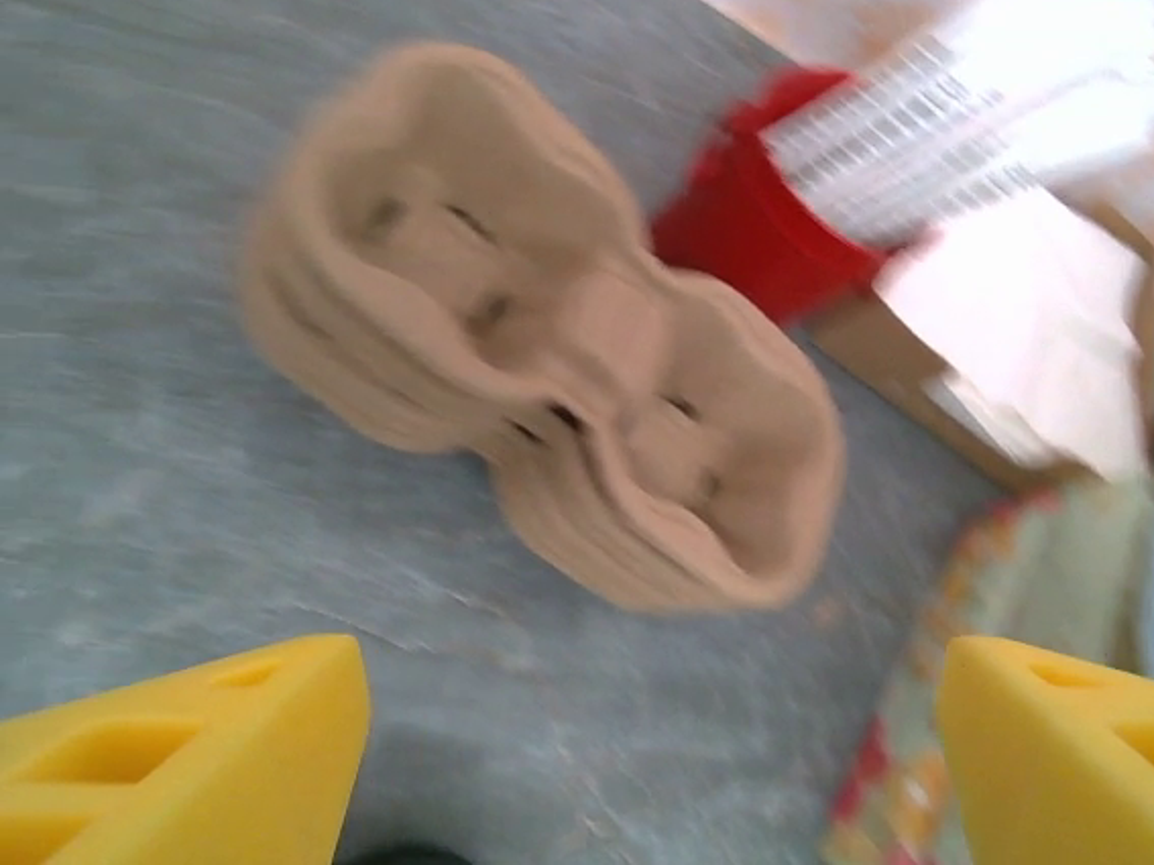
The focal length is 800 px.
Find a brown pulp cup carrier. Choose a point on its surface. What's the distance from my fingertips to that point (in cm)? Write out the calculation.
Where the fingertips would meet: at (651, 674), depth ~ 9.4 cm
Brown pulp cup carrier: at (450, 273), depth ~ 27.2 cm
Ahead = object depth - fingertip depth = 27.2 - 9.4 = 17.8 cm
Right of the fingertips ~ -6.6 cm
Down from the fingertips ~ -7.0 cm
Total distance = sqrt(ahead**2 + right**2 + down**2) = sqrt(17.8**2 + (-6.6)**2 + (-7.0)**2) = 20.2 cm
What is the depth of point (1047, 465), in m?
0.447
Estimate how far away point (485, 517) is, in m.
0.333
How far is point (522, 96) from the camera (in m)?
0.258
